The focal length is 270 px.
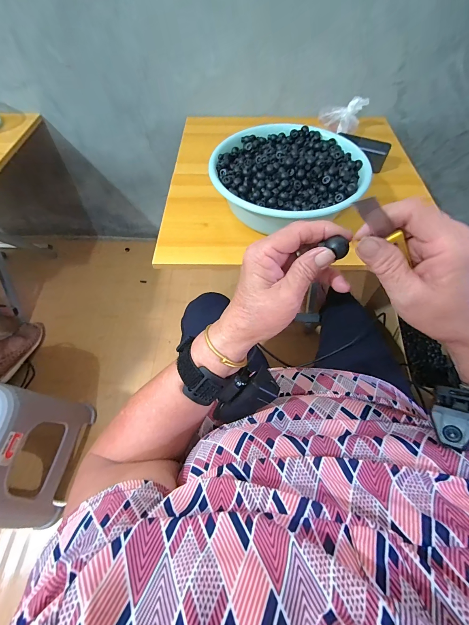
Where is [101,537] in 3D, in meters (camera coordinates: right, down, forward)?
(-0.080, 0.135, 0.164)

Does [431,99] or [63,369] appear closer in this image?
[431,99]

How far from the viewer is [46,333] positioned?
0.949 metres

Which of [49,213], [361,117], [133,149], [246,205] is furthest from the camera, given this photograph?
[49,213]

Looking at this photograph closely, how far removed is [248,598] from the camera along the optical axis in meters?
0.130

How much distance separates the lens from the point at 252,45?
66.1 centimetres

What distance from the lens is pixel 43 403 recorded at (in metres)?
0.659

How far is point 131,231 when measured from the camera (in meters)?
1.156

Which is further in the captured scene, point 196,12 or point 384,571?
point 196,12

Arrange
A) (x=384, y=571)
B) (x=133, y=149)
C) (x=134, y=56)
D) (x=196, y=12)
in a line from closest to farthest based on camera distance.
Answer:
(x=384, y=571) < (x=196, y=12) < (x=134, y=56) < (x=133, y=149)

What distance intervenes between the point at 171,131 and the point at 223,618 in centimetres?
102.8

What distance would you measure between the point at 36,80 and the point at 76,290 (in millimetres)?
639

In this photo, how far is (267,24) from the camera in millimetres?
628

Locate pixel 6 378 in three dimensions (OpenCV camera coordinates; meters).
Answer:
(-0.696, 0.202, 0.832)

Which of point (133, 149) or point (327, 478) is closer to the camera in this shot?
point (327, 478)

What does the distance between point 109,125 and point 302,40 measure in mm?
566

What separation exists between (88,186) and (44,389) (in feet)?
2.371

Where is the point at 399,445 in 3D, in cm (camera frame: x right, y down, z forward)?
(12.7, 10.3, 20.9)

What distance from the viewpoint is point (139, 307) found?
1.014 meters

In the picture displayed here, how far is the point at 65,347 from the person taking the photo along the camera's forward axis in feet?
3.069

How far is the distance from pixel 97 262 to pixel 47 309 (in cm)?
26.0

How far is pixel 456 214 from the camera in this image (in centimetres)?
100.9
